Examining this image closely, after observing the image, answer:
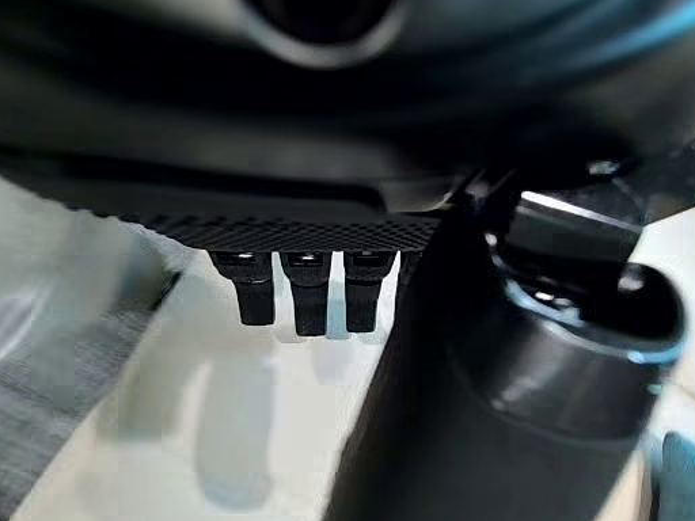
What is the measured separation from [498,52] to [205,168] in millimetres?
43

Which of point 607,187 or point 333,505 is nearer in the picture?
point 607,187

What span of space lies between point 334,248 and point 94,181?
4.4cm

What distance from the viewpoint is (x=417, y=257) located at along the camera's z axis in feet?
0.31

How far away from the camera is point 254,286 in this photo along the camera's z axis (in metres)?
0.15

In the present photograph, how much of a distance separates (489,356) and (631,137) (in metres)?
0.04

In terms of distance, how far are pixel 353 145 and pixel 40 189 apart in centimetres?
4.8

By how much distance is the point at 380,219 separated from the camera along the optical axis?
0.236 ft

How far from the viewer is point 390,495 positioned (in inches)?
2.51

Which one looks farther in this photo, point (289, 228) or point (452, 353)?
point (289, 228)

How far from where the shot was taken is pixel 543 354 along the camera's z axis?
4.9 cm

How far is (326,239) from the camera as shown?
0.09 m

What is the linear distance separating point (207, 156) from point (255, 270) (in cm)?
7.6

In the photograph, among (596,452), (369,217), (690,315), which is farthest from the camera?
(690,315)

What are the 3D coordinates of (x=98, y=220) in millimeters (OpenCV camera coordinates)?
(-127, -20, 215)

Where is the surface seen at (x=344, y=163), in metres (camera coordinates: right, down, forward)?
(0.000, -0.014, 0.062)

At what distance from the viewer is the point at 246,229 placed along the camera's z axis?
0.08 meters

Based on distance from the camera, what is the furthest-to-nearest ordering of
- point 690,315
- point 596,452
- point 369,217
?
point 690,315, point 369,217, point 596,452

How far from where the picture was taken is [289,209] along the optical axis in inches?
2.77

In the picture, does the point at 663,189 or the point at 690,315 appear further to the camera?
the point at 690,315

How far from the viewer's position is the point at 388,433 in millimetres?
64

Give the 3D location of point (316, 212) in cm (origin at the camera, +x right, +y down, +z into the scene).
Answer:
(-0.5, -0.8, 7.0)
